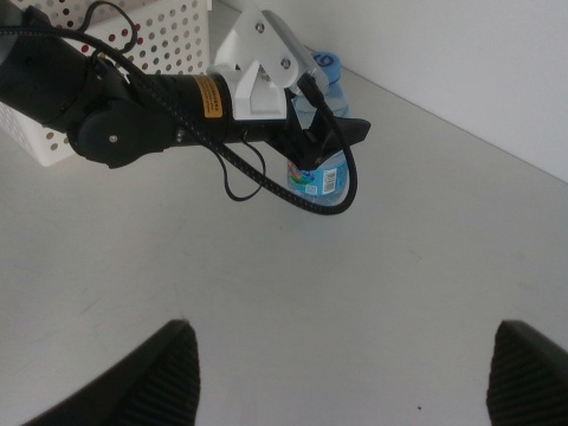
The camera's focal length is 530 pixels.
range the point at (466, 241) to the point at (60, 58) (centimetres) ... 42
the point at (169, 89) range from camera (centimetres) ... 40
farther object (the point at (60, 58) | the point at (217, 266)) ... point at (217, 266)
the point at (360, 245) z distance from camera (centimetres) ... 55
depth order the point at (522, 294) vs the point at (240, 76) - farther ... point at (522, 294)
